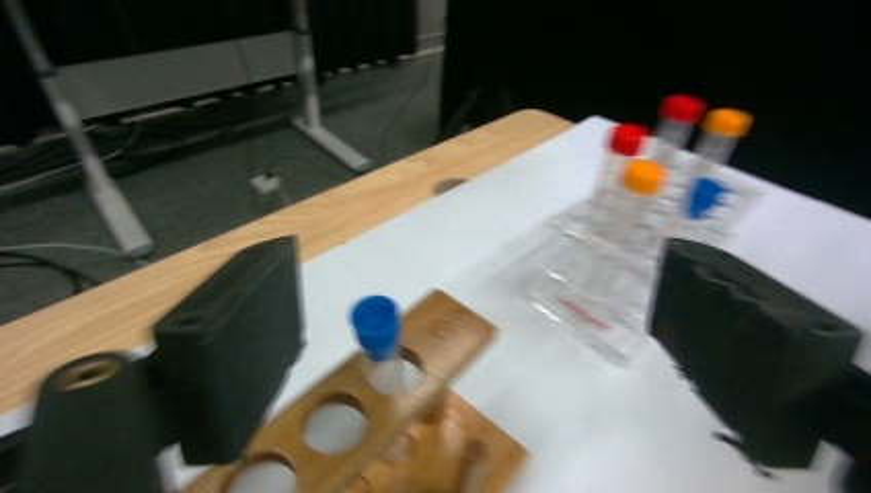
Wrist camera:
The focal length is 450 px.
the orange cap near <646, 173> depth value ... 0.232 m
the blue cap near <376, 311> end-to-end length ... 0.021 m
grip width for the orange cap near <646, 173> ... 0.019 m
